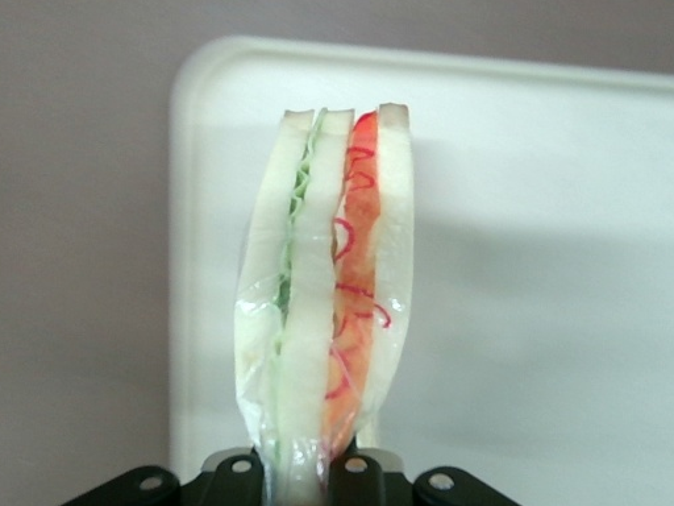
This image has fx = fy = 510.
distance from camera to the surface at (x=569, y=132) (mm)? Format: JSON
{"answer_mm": 234}
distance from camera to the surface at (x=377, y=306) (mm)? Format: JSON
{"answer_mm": 125}
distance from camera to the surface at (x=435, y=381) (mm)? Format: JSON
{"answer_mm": 267}
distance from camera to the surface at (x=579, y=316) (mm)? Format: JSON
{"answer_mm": 253}
